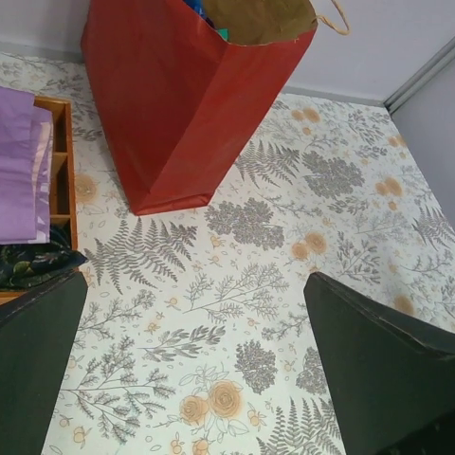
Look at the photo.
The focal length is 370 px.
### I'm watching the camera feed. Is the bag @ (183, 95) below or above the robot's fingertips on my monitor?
above

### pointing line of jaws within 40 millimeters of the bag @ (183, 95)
no

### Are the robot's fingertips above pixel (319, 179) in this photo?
no

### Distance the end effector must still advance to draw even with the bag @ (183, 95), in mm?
237

